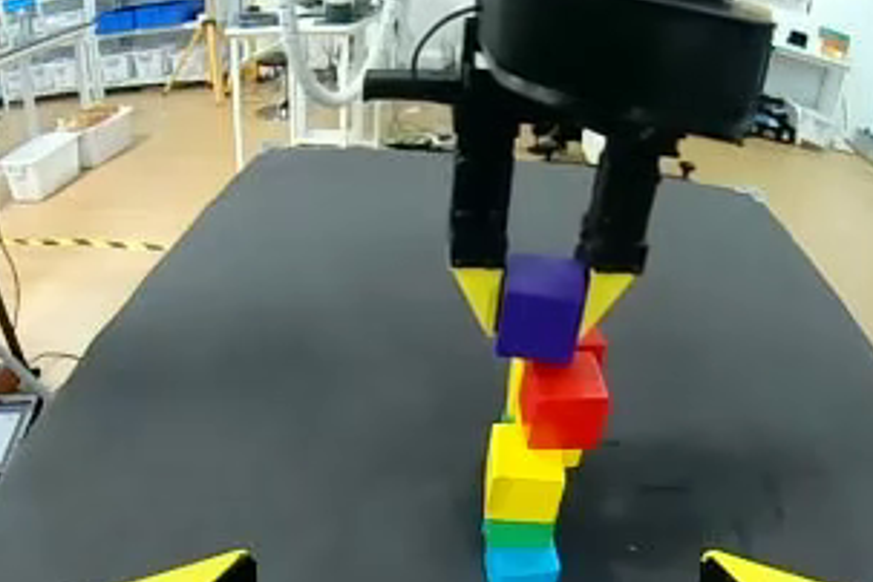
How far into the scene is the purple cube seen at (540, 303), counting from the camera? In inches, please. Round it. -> Depth: 9 inches.
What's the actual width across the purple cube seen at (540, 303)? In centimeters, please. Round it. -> Around 3 centimeters, I'd say.
